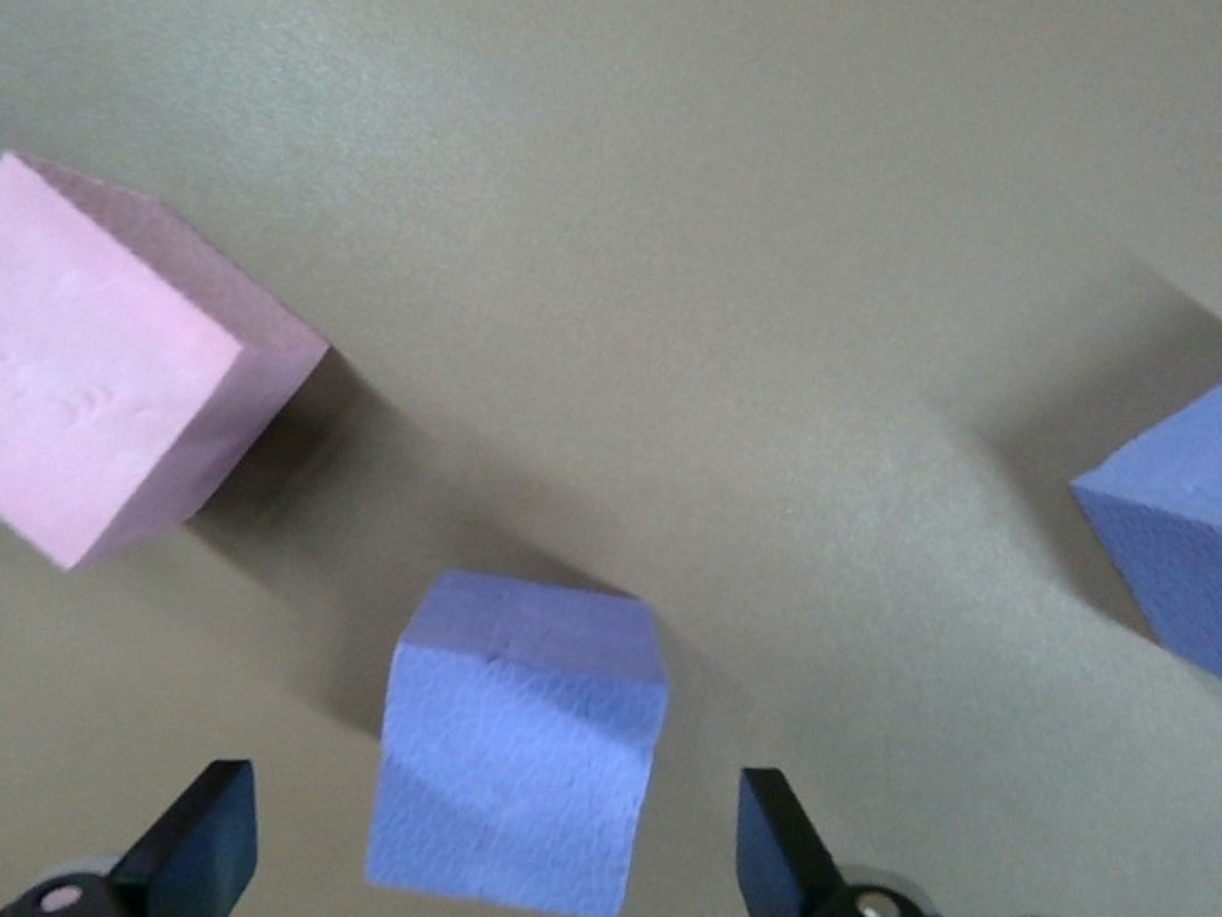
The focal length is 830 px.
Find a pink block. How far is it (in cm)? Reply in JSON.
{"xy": [79, 361], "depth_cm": 16.6}
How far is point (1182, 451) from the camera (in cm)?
20.4
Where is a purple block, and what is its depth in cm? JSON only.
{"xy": [527, 690], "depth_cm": 17.5}
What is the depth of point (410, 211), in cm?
21.7
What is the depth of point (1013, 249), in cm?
21.4
